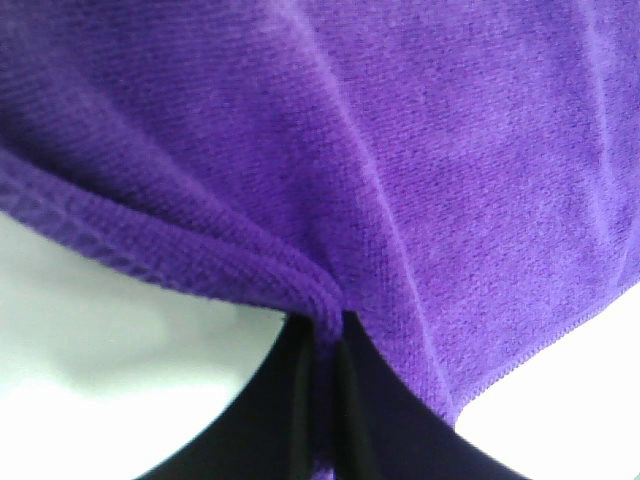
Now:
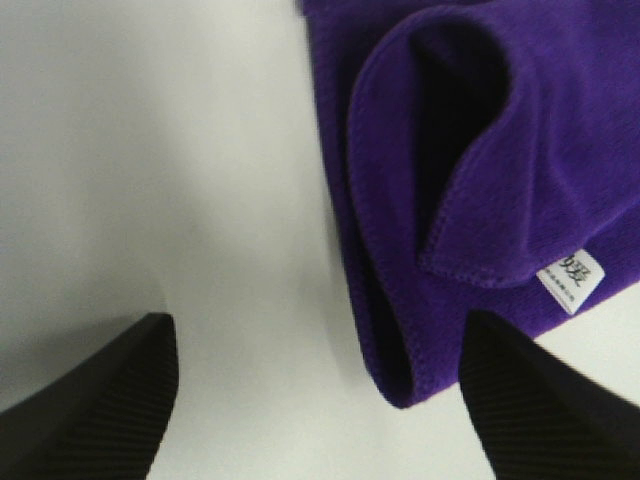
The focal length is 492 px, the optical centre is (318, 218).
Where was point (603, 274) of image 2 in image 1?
out of view
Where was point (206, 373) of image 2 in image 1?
out of view
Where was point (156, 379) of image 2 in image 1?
on the gripper
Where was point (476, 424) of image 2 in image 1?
on the gripper
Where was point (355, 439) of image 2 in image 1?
out of view
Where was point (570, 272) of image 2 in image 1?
out of view
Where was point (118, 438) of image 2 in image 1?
on the gripper
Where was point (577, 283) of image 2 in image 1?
out of view
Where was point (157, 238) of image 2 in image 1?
out of view
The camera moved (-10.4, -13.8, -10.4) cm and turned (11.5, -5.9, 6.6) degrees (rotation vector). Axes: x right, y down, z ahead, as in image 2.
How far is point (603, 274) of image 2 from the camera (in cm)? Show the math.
In image 1: out of view, so can't triangulate
Depth ≈ 18.9 cm
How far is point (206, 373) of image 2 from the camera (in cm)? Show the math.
In image 1: out of view, so can't triangulate
Depth ≈ 13.3 cm
